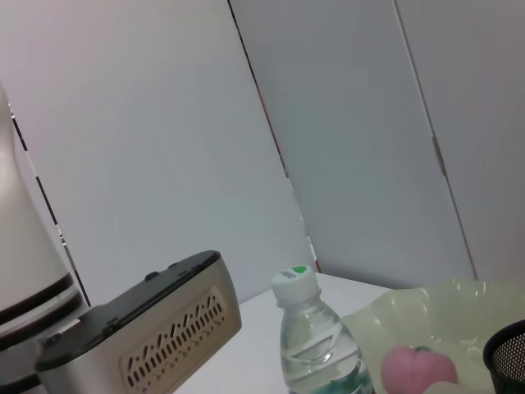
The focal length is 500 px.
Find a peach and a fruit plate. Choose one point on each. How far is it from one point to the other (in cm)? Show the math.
Peach: pixel (418, 372), depth ~ 43.1 cm
Fruit plate: pixel (458, 307), depth ~ 54.2 cm
Gap across the image ~ 8.3 cm
Depth gap = 54.2 - 43.1 = 11.1 cm
Distance = sqrt(gap across the image**2 + depth gap**2) = sqrt(8.3**2 + 11.1**2) = 13.9 cm
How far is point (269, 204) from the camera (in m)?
0.93
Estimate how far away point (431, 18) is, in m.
0.51
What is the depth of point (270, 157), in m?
0.93
